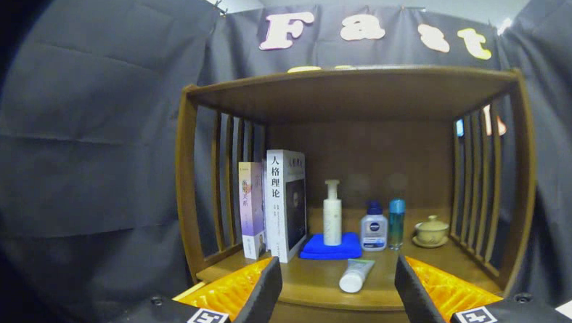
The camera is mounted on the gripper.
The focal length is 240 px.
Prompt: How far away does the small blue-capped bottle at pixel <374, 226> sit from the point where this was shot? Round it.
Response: 48 cm.

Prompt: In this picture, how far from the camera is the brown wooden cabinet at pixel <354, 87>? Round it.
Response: 35 cm.

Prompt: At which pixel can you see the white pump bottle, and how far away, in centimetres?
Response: <332, 212>, 52 cm

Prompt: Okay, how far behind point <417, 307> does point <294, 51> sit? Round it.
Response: 100 cm.

